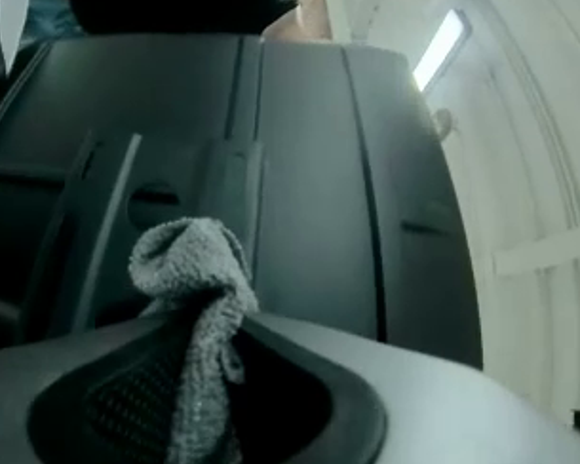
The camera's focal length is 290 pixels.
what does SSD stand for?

Solid-state drive

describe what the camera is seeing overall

A bunched grey cloth sticks up in the middle, in front of a pale grey surface with a dark opening. Behind it are large dark grey panels with seams and a round dark hole. On the right is a pale wall or ceiling with a bright light.

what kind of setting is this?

It looks like an indoor space with pale walls and a bright light, with large dark panels up close.

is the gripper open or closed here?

Can't tell, fingers not clearly visible

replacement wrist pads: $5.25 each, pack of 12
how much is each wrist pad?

$5.25

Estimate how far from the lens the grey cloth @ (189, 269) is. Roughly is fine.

97 mm

